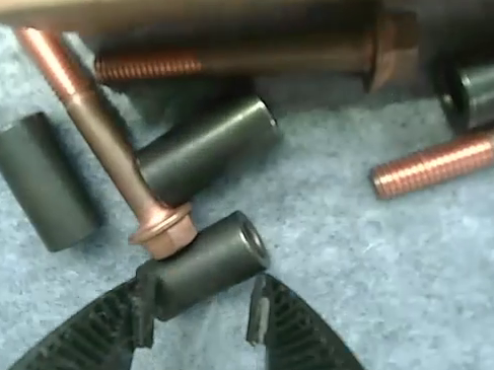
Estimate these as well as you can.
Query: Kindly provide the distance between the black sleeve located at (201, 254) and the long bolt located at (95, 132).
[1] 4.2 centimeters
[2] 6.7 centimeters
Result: [1]
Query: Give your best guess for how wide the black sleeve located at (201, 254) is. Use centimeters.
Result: 1.5 centimeters
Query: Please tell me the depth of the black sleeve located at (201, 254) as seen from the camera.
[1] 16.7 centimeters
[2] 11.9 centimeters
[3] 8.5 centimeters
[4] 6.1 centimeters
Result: [2]
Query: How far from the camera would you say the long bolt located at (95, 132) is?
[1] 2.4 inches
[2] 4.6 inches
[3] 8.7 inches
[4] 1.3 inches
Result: [2]
